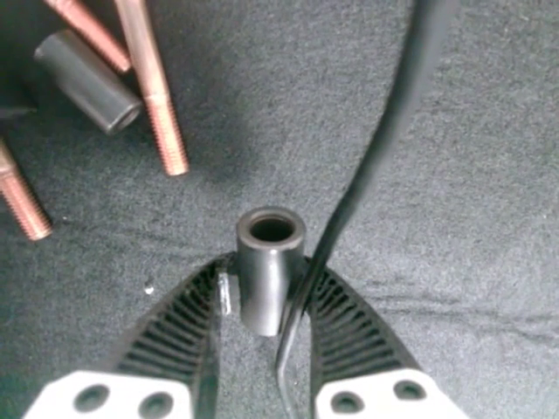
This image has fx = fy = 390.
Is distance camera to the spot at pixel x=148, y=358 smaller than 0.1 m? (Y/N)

Y.

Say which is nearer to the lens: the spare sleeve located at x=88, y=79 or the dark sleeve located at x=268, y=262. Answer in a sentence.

Between the dark sleeve located at x=268, y=262 and the spare sleeve located at x=88, y=79, the nearer to the camera turns out to be the dark sleeve.

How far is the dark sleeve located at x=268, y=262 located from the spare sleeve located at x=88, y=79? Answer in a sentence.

In the real scene, the dark sleeve located at x=268, y=262 and the spare sleeve located at x=88, y=79 are separated by 0.097 m, point to point.

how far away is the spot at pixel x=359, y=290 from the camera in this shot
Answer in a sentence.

By my estimate, the spot at pixel x=359, y=290 is 0.174 m from the camera.

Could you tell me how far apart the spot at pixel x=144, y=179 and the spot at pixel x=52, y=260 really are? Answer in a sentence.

Going straight from the spot at pixel x=144, y=179 to the spot at pixel x=52, y=260 covers 0.054 m.

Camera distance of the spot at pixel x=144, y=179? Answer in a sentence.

Relative to the camera, the spot at pixel x=144, y=179 sits at a depth of 0.163 m.

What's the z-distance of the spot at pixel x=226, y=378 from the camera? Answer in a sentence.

The z-distance from the camera to the spot at pixel x=226, y=378 is 0.182 m.

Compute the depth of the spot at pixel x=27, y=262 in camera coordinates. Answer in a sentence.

The range from the camera to the spot at pixel x=27, y=262 is 0.169 m.

